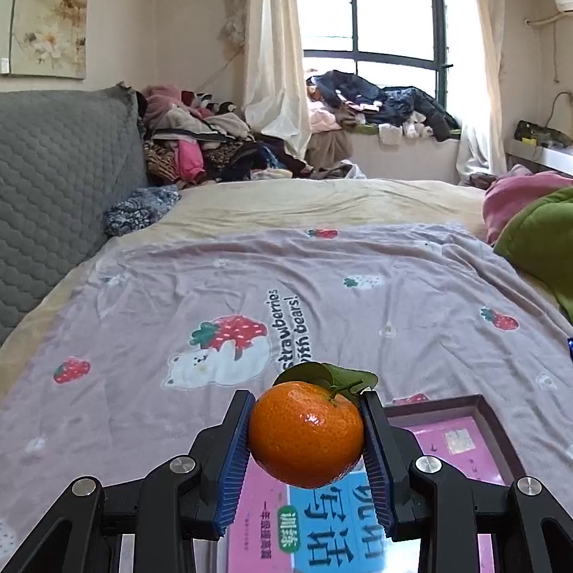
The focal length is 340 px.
### Does a 6 centimeters opening suffice to grasp the orange tangerine at [307, 441] across its width?
Yes

### From the camera, how far is the lilac strawberry-print bedspread at [342, 309]?
Around 55.5 centimeters

### Check which of the orange tangerine at [307, 441] and the pink shallow box at [452, 441] is farther from the camera.
The pink shallow box

